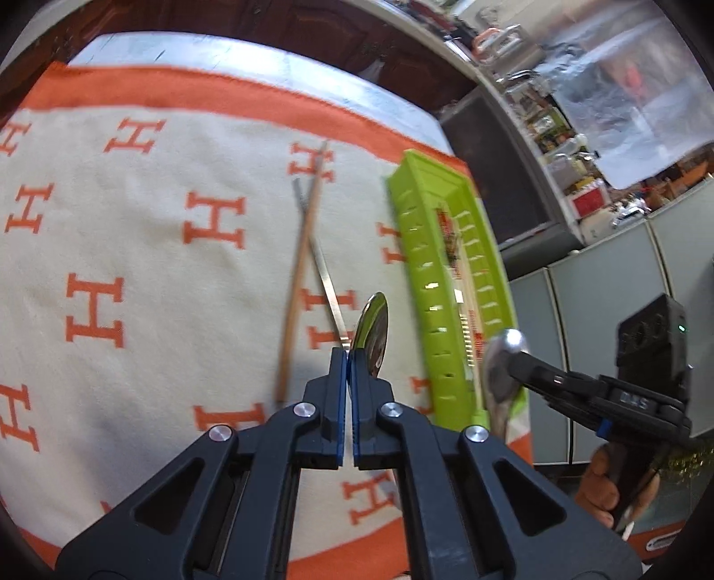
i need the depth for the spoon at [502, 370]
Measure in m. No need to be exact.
I'd say 0.15 m.
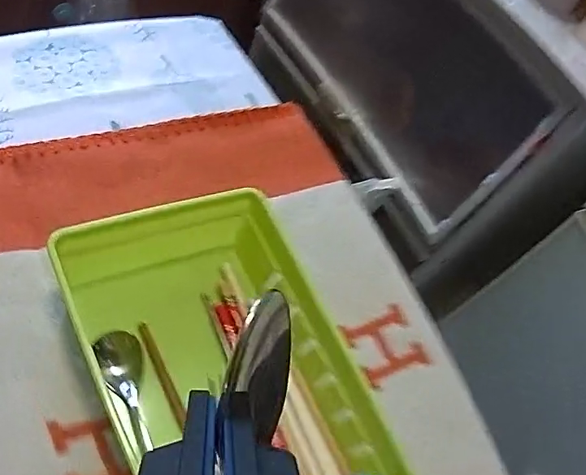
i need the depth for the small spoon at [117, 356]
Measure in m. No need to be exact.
I'd say 0.22 m.
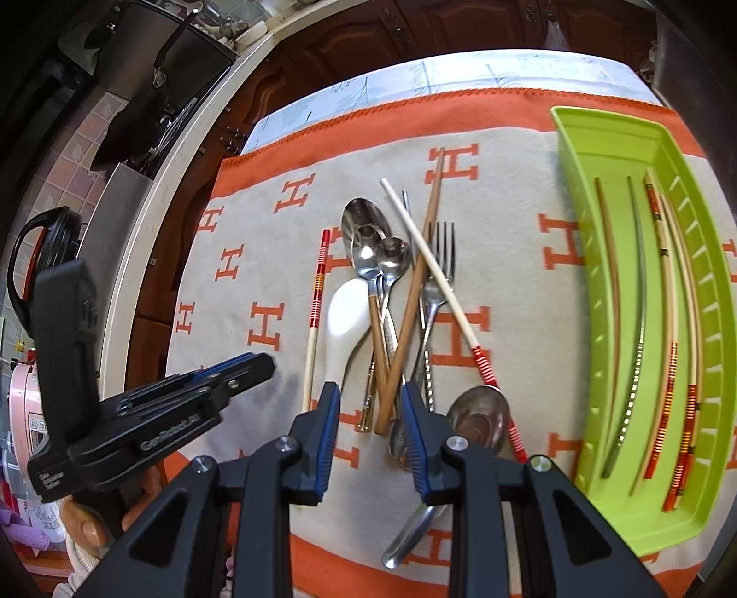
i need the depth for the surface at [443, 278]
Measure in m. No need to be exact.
I'd say 0.17 m.
